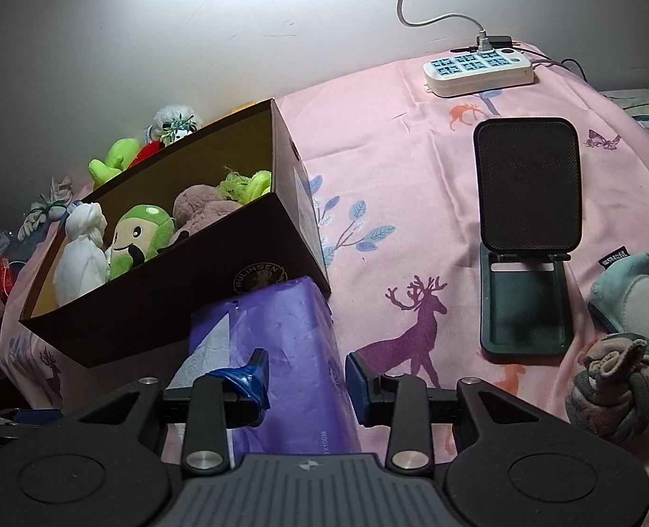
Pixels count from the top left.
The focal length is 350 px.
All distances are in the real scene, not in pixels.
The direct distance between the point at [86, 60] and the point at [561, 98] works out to 35 inches.
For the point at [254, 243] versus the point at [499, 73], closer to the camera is the point at [254, 243].
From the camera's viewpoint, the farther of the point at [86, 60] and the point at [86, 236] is the point at [86, 60].
